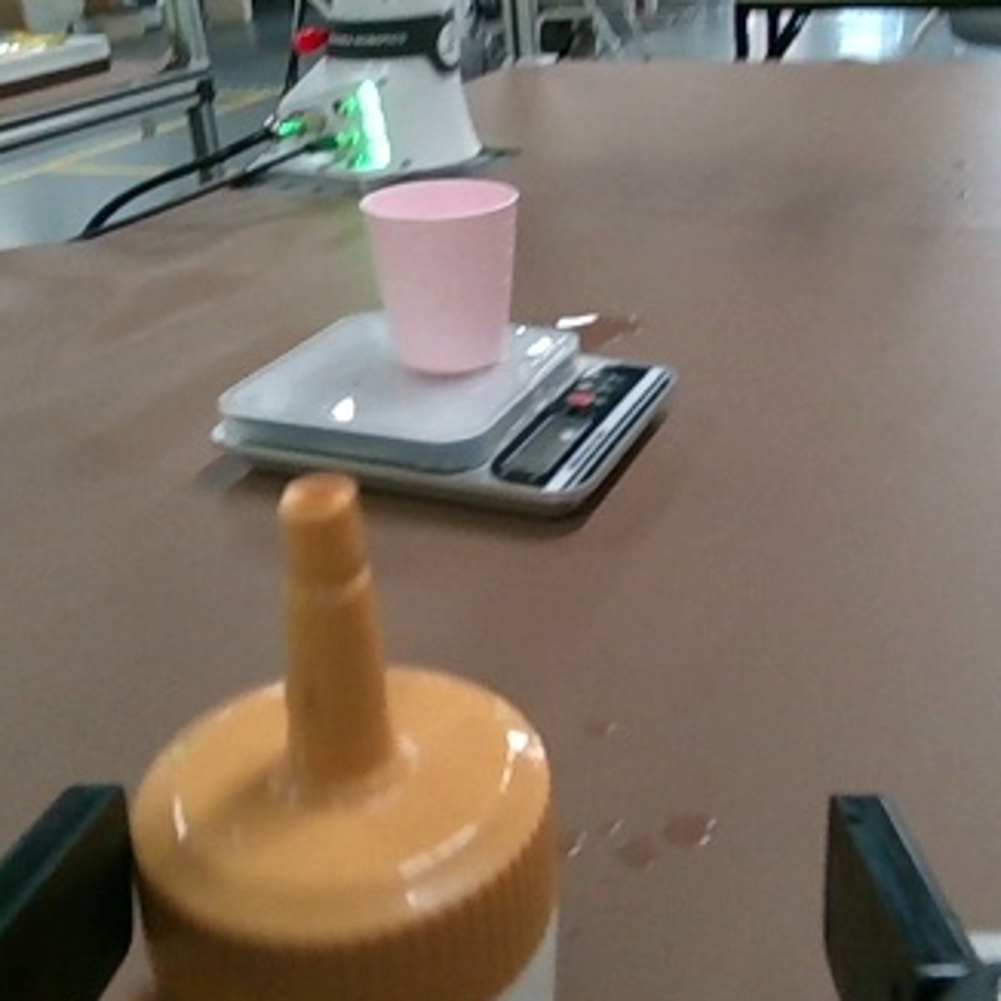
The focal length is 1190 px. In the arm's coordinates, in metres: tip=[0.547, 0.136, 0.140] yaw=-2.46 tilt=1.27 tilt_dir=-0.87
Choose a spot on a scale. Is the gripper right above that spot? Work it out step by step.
Scale: pixel (529, 431)
Spot straight below the gripper: (488, 815)
Offset right in the picture ≈ -0.010 m (as if seen from straight overhead; perspective puts the point's pixel right of the landing spot)
Offset up in the picture ≈ 0.379 m
Picture right, in the arm's axes = (cos(yaw), sin(yaw)) = (cos(-2.46), sin(-2.46)) = (-0.777, -0.630)
Picture up, in the arm's axes = (-sin(yaw), cos(yaw)) = (0.630, -0.777)
Move = offset right * picture right + offset up * picture up = -0.010 * (-0.777, -0.630) + 0.379 * (0.630, -0.777) = (0.247, -0.288) m
Goal = tip + move = (0.547, 0.136) + (0.247, -0.288) = (0.794, -0.152) m
Length of the move = sqrt(0.247^2 + (-0.288)^2) = 0.379 m
Lined up (within 0.02 m)? 0.379 >= 0.02, so no
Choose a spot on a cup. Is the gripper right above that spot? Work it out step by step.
Cup: pixel (440, 231)
Spot straight below the gripper: (488, 815)
Offset right in the picture ≈ -0.044 m
Offset up in the picture ≈ 0.406 m
Picture right, in the arm's axes = (cos(yaw), sin(yaw)) = (cos(-2.46), sin(-2.46)) = (-0.777, -0.630)
Picture up, in the arm's axes = (-sin(yaw), cos(yaw)) = (0.630, -0.777)
Move = offset right * picture right + offset up * picture up = -0.044 * (-0.777, -0.630) + 0.406 * (0.630, -0.777) = (0.290, -0.288) m
Goal = tip + move = (0.547, 0.136) + (0.290, -0.288) = (0.837, -0.152) m
Length of the move = sqrt(0.290^2 + (-0.288)^2) = 0.409 m
Lined up (within 0.02 m)? 0.409 >= 0.02, so no
